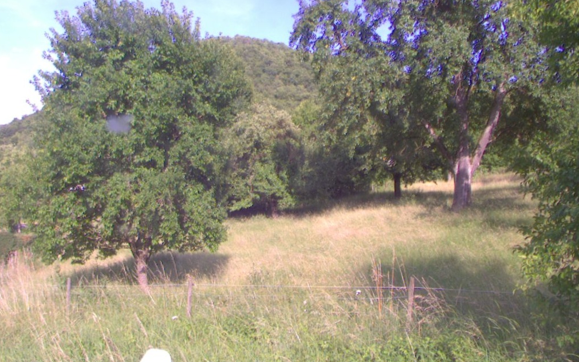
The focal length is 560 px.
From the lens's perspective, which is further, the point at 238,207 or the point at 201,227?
the point at 238,207

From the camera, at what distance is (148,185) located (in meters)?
12.9

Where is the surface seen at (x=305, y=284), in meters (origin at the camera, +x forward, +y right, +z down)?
(13.29, 0.37, 2.38)

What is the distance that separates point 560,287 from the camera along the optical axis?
203 inches

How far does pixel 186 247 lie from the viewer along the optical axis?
17.0 meters

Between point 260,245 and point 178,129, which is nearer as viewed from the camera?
point 178,129

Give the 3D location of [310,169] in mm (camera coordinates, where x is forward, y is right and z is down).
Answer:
(35690, 1304, -658)

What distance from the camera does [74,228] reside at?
15235 mm

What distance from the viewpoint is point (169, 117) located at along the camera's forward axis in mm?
13235

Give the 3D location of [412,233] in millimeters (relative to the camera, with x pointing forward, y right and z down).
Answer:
(22130, 4741, 1981)

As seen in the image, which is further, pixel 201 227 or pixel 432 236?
pixel 432 236

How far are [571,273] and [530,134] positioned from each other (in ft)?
99.6

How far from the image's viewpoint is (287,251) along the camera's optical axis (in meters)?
22.8

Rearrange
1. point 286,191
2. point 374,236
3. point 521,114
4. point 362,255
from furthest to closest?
point 286,191
point 521,114
point 374,236
point 362,255

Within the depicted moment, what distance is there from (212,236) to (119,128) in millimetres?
3304

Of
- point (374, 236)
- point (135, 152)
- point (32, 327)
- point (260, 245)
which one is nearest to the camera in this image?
point (32, 327)

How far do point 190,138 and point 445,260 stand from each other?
747 centimetres

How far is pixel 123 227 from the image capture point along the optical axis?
13.0 metres

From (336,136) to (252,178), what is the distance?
11.5m

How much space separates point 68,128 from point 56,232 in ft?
8.08

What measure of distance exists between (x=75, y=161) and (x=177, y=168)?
9.69 ft

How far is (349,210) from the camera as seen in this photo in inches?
1418

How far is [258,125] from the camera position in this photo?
118 feet
